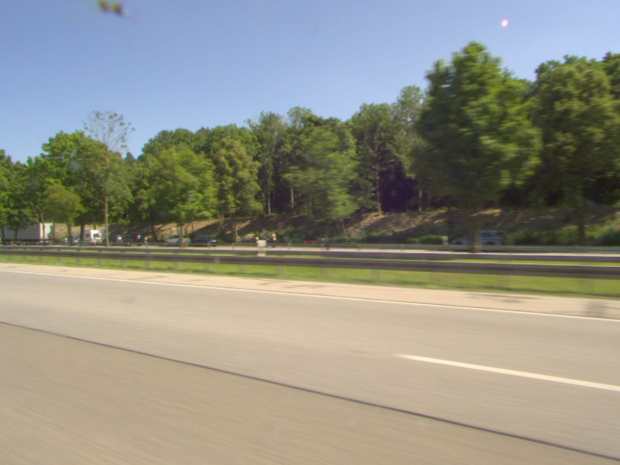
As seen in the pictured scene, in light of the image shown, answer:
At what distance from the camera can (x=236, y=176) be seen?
67069mm

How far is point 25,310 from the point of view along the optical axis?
959cm

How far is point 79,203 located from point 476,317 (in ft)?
141

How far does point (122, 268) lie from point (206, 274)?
5637 millimetres

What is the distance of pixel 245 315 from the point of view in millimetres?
8592

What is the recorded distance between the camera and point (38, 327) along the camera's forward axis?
25.7 ft

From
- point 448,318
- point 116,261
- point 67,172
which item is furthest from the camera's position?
point 67,172

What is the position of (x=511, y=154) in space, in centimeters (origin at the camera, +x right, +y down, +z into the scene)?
(947, -351, 2040)

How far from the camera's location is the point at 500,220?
163 feet

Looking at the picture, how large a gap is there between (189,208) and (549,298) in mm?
33282

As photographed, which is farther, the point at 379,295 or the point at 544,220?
the point at 544,220

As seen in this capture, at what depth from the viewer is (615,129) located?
3149cm

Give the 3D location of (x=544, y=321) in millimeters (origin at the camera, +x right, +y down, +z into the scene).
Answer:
(4012, 1472, 7382)

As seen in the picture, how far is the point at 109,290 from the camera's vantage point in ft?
41.7

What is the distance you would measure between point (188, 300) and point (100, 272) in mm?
10045

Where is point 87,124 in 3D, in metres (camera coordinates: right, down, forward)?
(-21.38, -10.10, 46.33)

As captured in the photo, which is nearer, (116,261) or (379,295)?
(379,295)

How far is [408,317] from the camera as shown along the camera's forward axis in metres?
7.98

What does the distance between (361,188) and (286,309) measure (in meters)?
57.5

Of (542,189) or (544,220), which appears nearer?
(542,189)

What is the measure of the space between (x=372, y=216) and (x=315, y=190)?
1489 inches

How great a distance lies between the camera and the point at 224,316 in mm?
8414

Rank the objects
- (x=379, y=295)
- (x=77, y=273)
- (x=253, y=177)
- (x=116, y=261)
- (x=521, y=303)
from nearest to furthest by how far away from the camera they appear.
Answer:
(x=521, y=303) → (x=379, y=295) → (x=77, y=273) → (x=116, y=261) → (x=253, y=177)
